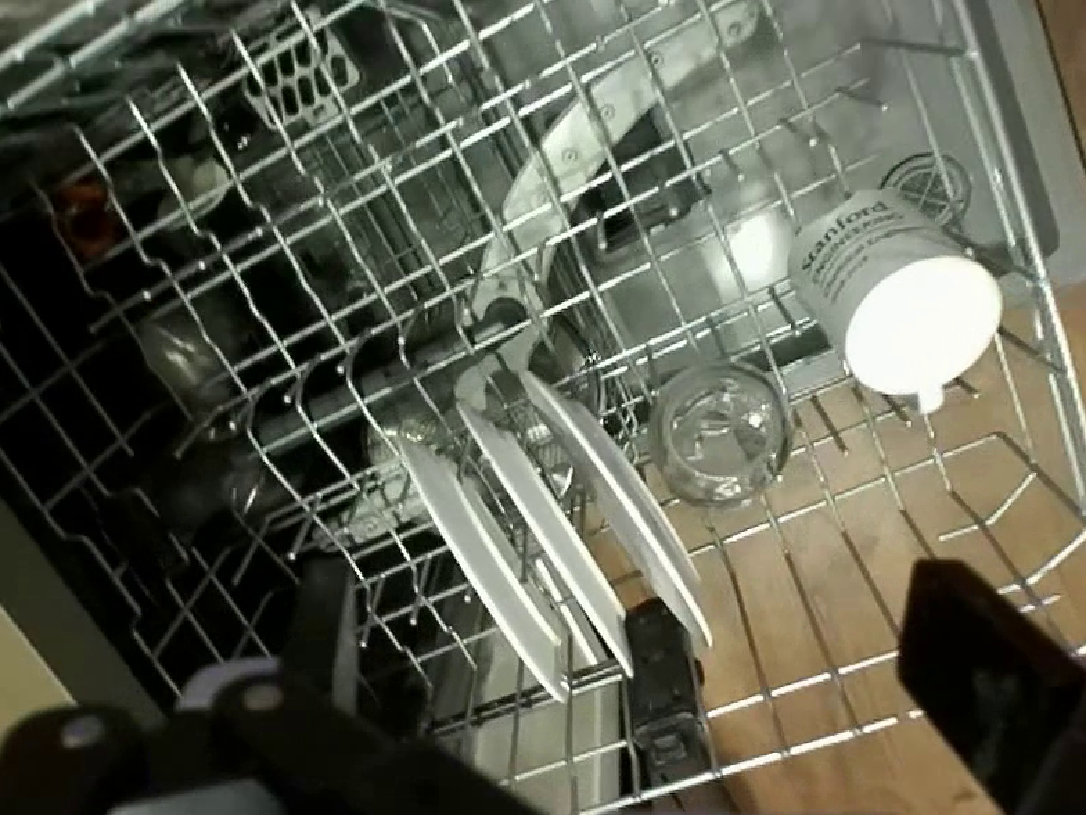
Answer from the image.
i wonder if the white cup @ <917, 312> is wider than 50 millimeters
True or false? true
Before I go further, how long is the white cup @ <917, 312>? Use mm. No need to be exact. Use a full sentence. The maximum extent of the white cup @ <917, 312> is roughly 120 millimeters.
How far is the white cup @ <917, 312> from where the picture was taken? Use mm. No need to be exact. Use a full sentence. The estimated depth of the white cup @ <917, 312> from the camera is 527 millimeters.
